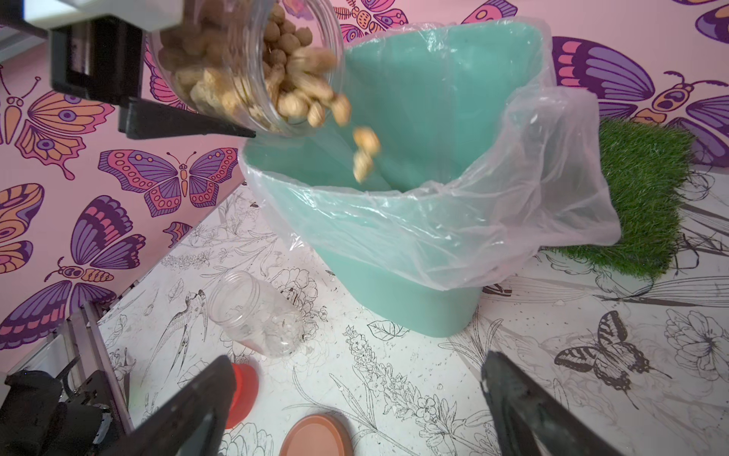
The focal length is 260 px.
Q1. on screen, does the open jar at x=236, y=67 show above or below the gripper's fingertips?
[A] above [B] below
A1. [A]

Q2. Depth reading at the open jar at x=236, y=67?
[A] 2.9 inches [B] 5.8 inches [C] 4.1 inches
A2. [B]

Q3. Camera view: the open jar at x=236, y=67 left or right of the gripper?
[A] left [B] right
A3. [A]

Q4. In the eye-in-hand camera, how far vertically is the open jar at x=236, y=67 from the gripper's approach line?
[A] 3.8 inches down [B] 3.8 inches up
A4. [B]

